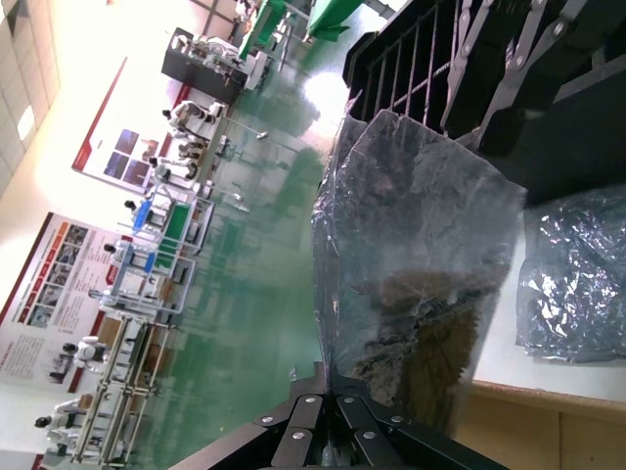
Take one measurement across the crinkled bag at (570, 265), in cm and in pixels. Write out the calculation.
Physical size ≈ 16.5 cm
Endpoints: (570, 196), (570, 362)
Apparent size = 362 − 196 = 166 px
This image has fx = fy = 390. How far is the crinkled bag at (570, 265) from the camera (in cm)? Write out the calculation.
Distance = focal length × physical size ÷ apparent size = 390 × 16.5 ÷ 166 = 38.8 cm
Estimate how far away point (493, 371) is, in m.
0.423
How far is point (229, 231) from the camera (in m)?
5.344
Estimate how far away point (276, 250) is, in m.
3.465
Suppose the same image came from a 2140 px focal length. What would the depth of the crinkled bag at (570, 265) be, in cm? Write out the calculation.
Distance = focal length × physical size ÷ apparent size = 2140 × 16.5 ÷ 166 = 212.7 cm
